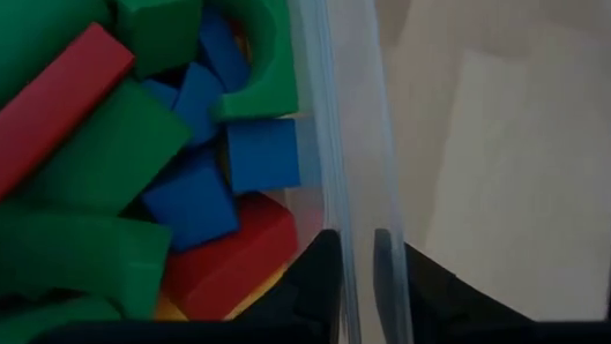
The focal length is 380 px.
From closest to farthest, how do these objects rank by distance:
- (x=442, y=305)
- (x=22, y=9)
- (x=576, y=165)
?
(x=442, y=305)
(x=22, y=9)
(x=576, y=165)

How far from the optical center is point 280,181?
15.5 cm

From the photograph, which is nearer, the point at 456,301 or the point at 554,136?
the point at 456,301

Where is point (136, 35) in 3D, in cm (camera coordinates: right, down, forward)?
(-5.6, -4.5, 12.9)

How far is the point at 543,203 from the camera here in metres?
0.226

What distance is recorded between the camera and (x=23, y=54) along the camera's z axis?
0.115 metres

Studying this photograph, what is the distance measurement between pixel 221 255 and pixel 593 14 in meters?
0.289

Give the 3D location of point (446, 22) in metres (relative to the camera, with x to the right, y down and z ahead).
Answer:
(0.093, -0.099, 0.243)

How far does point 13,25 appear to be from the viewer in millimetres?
114

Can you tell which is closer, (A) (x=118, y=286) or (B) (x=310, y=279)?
(B) (x=310, y=279)

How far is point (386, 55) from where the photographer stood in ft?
0.782

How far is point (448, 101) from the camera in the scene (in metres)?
0.235

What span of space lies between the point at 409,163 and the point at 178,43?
0.147 metres

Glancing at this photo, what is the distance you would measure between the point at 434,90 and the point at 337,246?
0.176 metres

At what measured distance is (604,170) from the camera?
0.231 meters

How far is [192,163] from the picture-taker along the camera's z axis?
0.506 ft

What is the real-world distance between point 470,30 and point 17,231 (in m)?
0.259

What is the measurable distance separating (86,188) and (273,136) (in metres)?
0.069

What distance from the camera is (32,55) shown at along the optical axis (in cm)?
11.6

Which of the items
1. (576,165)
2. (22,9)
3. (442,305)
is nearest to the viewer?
(442,305)

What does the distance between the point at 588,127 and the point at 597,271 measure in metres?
0.093

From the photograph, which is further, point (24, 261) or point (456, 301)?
point (24, 261)

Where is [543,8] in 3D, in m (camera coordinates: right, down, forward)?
(0.163, -0.112, 0.247)
